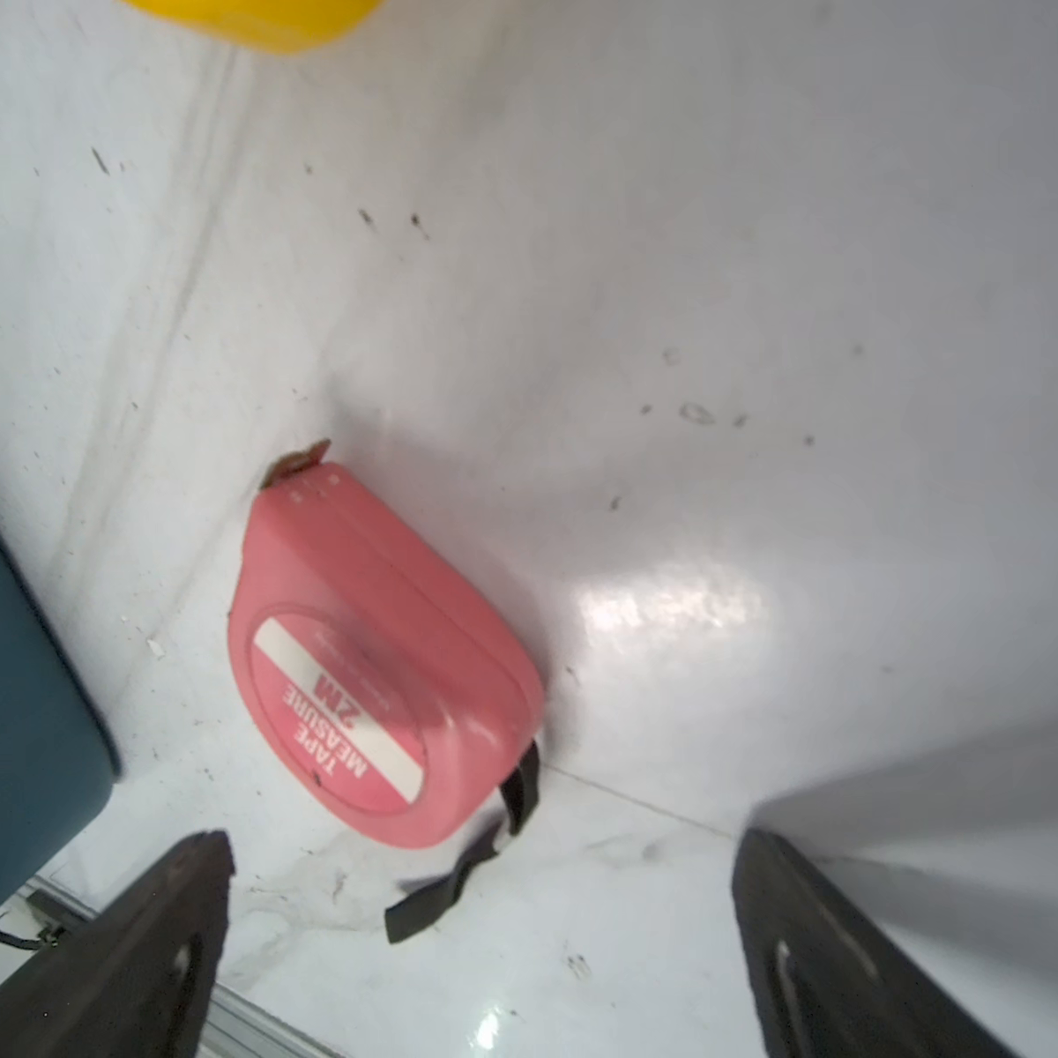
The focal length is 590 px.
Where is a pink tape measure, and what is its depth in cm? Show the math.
Position in the image: (384, 674)
Endpoints: (244, 542), (523, 821)
Size in pixels = √((523 - 244)² + (821 - 542)²) = 395 px
Actual size ≈ 6.9 cm
Distance from the camera = focal length × actual size / size in pixels = 590 × 6.9 / 395 = 10.3 cm
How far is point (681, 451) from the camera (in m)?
0.078
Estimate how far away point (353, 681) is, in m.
0.102
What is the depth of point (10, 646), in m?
0.214
